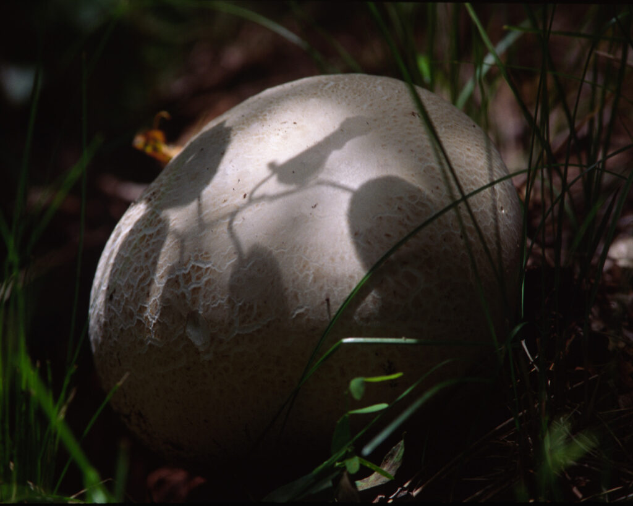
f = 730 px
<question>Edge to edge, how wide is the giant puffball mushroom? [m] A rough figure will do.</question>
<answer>0.24</answer>
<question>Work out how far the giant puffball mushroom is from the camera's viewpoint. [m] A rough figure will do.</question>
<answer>0.37</answer>
